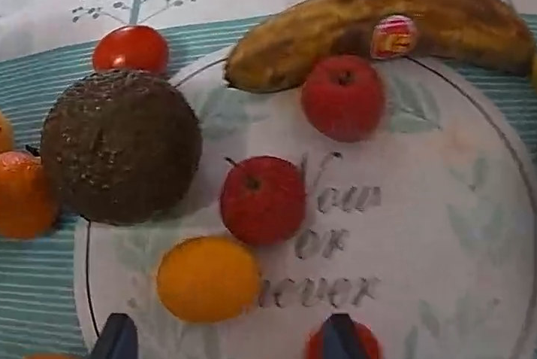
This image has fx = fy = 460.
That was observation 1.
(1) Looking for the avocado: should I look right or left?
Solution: left
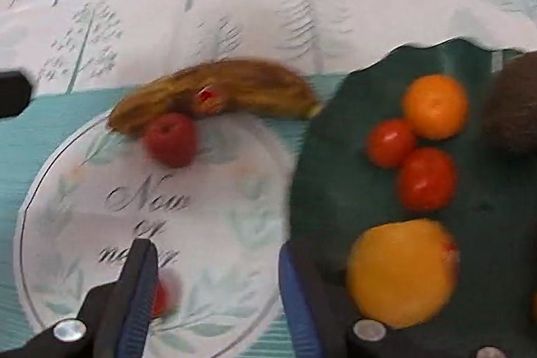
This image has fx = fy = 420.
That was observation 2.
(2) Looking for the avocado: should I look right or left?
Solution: right
